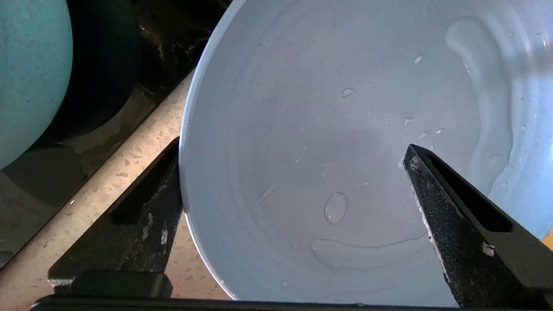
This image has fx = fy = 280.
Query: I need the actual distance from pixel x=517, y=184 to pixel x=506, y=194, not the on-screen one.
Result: 0.8 cm
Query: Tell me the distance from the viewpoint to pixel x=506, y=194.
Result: 15.1 cm
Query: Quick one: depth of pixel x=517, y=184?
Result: 15.0 cm
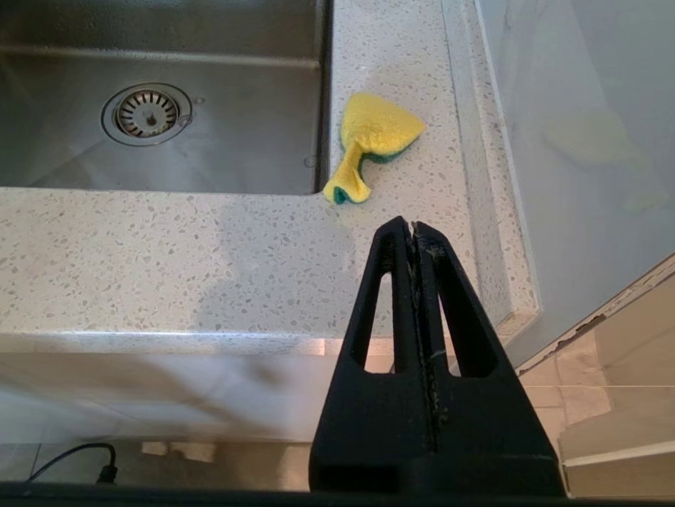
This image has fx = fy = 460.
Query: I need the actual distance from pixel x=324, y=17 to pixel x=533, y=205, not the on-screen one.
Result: 35.8 cm
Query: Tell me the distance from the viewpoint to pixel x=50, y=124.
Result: 62.9 cm
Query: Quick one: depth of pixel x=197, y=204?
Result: 31.8 cm
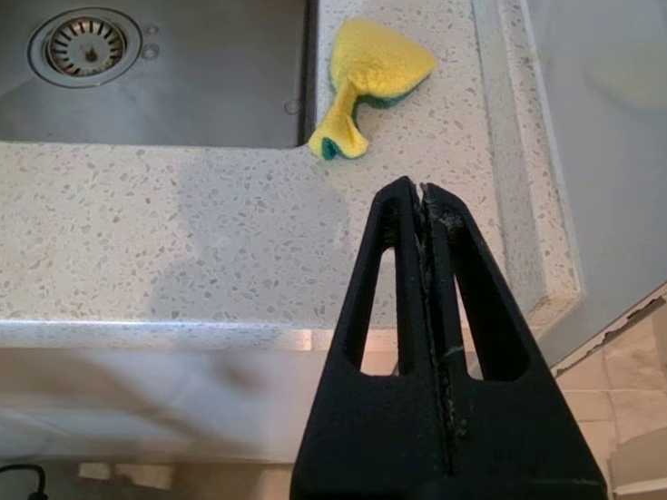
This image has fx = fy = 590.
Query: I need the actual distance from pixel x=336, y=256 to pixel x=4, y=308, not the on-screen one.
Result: 16.1 cm
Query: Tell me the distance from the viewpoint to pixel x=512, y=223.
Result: 30.0 cm
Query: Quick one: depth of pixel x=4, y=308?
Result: 29.0 cm
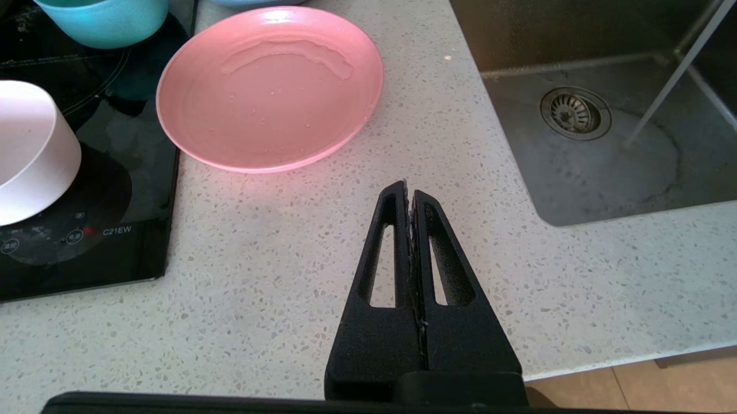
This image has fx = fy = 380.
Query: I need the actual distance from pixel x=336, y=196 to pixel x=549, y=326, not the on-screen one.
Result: 18.3 cm
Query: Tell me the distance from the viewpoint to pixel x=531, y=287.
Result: 26.8 cm
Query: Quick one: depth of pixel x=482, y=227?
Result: 28.9 cm
